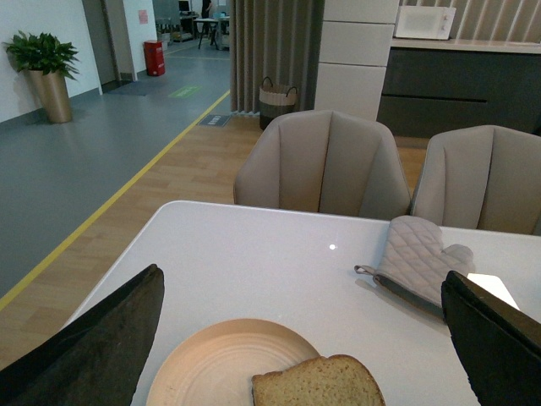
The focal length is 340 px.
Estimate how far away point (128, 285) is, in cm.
8.7
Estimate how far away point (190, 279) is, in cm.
60.2
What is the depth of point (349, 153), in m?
0.88
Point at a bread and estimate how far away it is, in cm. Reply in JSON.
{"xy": [320, 383], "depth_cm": 38.8}
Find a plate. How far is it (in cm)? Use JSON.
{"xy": [212, 359], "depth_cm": 45.7}
